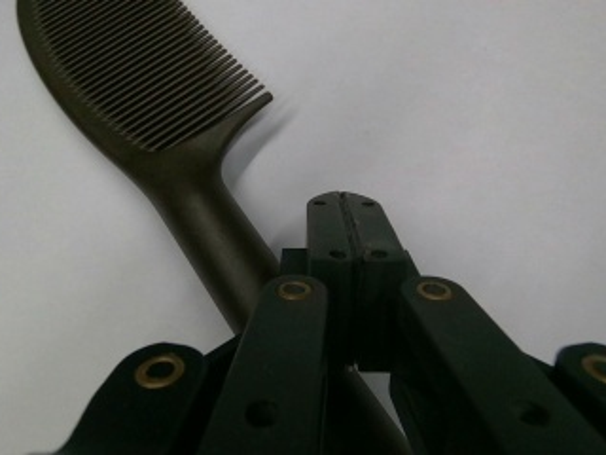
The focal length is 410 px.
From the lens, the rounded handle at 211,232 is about 9 centimetres away.
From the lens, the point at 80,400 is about 11 centimetres away.
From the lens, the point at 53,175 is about 13 centimetres away.
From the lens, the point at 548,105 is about 12 centimetres away.
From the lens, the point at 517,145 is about 12 centimetres away.
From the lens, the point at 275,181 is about 12 centimetres away.
